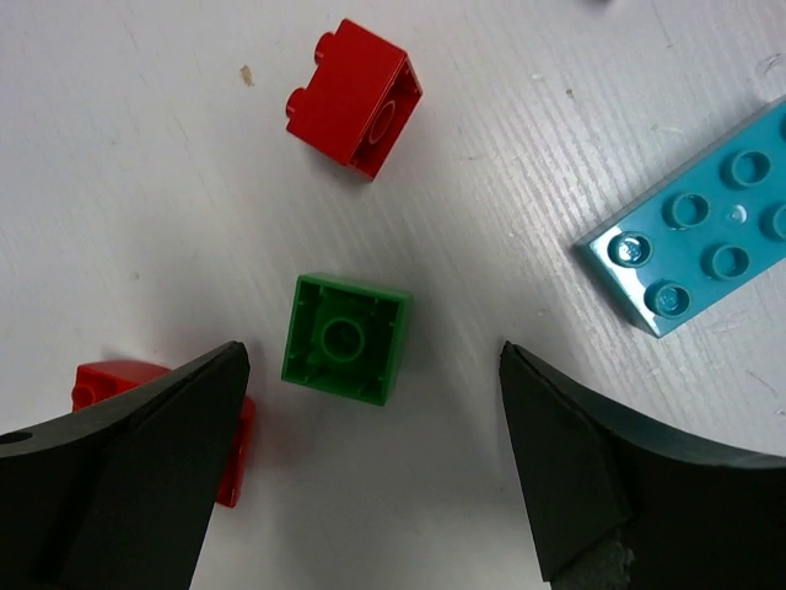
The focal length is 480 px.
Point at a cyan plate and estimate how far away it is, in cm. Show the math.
Position in the image: (701, 235)
Endpoints: (680, 171), (754, 277)
Apparent size = sqrt((754 - 680)**2 + (277 - 171)**2) = 129 px
Actual size ~ 3.2 cm
Depth = focal length * actual size / apparent size = 480 * 3.2 / 129 = 11.9 cm
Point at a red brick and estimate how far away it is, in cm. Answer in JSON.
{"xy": [101, 382], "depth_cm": 15.7}
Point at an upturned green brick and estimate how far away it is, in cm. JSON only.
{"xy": [345, 336], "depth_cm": 14.4}
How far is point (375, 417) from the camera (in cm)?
16.1
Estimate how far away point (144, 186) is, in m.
0.167
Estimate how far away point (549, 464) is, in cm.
10.7
